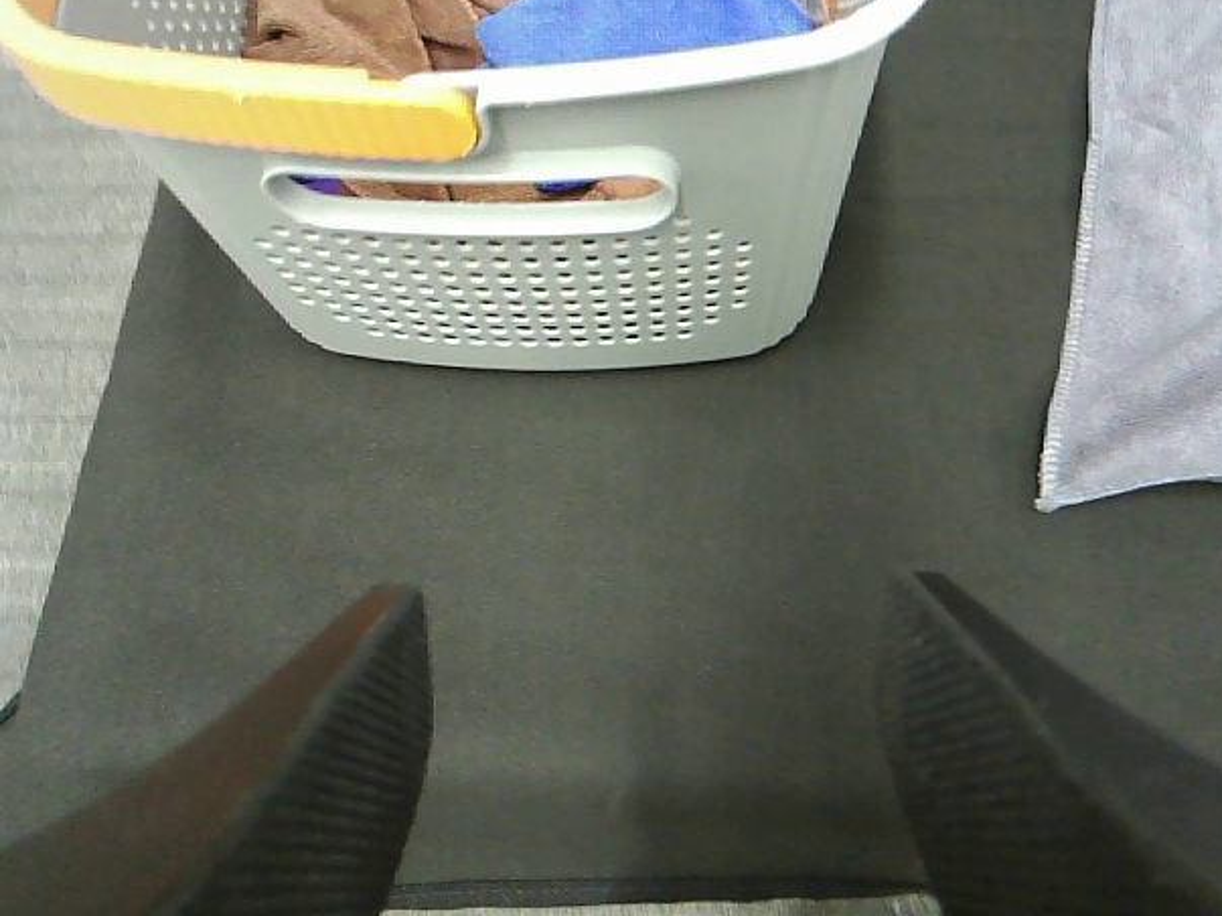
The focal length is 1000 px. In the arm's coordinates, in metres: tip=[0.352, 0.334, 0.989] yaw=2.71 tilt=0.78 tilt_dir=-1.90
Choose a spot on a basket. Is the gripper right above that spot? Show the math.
Basket: at (696, 272)
Going straight down, the gripper lands at: (697, 766)
Gap right in the picture ≈ 0.003 m
Gap up in the picture ≈ 0.153 m
Picture right, in the arm's axes = (cos(yaw), sin(yaw)) = (cos(2.71), sin(2.71)) = (-0.908, 0.418)
Picture up, in the arm's axes = (-sin(yaw), cos(yaw)) = (-0.418, -0.908)
Move = gap right × picture right + gap up × picture up = 0.003 × (-0.908, 0.418) + 0.153 × (-0.418, -0.908) = (-0.067, -0.138) m
Goal = tip + move = (0.352, 0.334) + (-0.067, -0.138) = (0.285, 0.196) m
Distance to move = √((-0.067)² + (-0.138)²) = 0.153 m
Lined up (within 0.02 m)? 0.153 ≥ 0.02, so no
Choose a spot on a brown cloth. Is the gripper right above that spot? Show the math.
Brown cloth: at (386, 9)
Going straight down, the gripper lands at: (697, 766)
Gap right in the picture ≈ -0.127 m
Gap up in the picture ≈ 0.297 m
Picture right, in the arm's axes = (cos(yaw), sin(yaw)) = (cos(2.71), sin(2.71)) = (-0.908, 0.418)
Picture up, in the arm's axes = (-sin(yaw), cos(yaw)) = (-0.418, -0.908)
Move = gap right × picture right + gap up × picture up = -0.127 × (-0.908, 0.418) + 0.297 × (-0.418, -0.908) = (-0.009, -0.323) m
Goal = tip + move = (0.352, 0.334) + (-0.009, -0.323) = (0.343, 0.011) m
Distance to move = √((-0.009)² + (-0.323)²) = 0.323 m
Lined up (within 0.02 m)? 0.323 ≥ 0.02, so no
